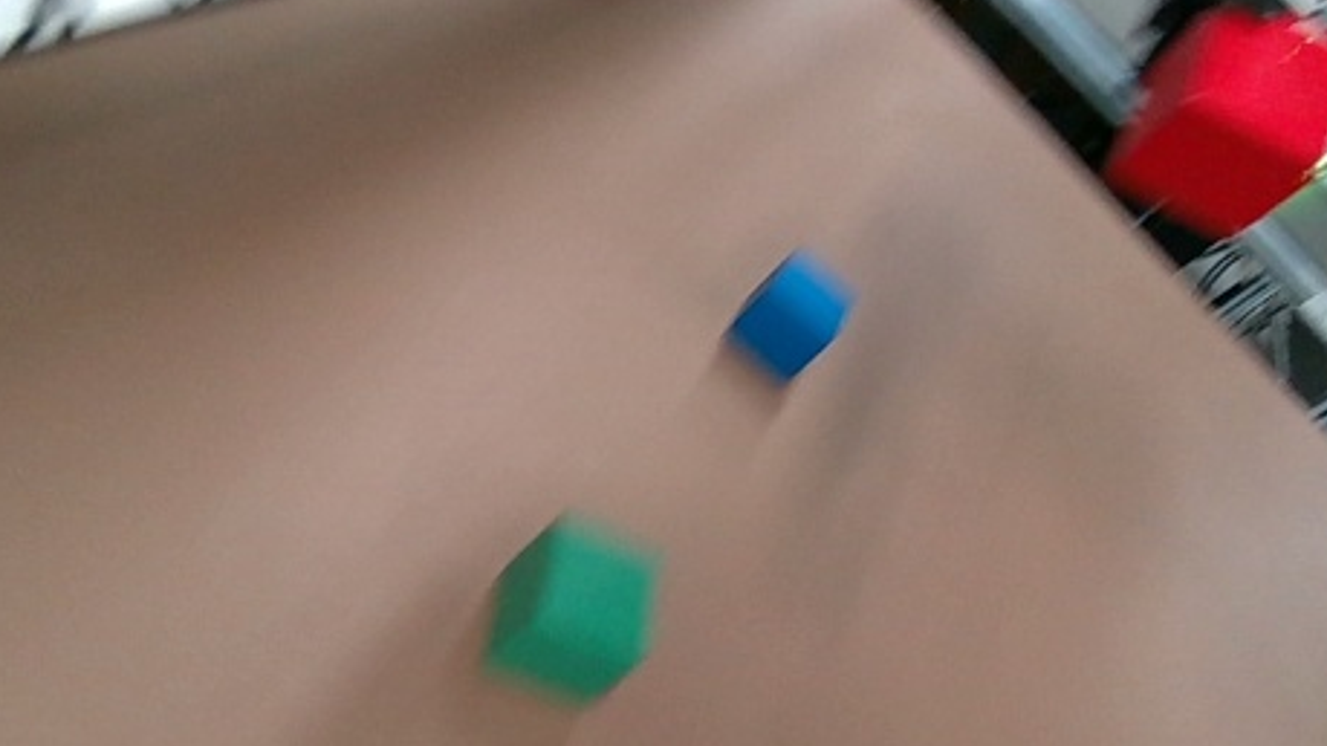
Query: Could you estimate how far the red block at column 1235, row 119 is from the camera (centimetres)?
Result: About 31.0 centimetres.
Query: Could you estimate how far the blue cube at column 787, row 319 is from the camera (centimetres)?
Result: About 67.7 centimetres.
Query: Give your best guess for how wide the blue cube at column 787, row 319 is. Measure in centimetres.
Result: 5.3 centimetres
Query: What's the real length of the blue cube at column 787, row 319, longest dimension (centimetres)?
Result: Around 7.5 centimetres long.
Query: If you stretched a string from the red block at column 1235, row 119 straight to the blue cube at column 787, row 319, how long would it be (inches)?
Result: approx 14.9 inches
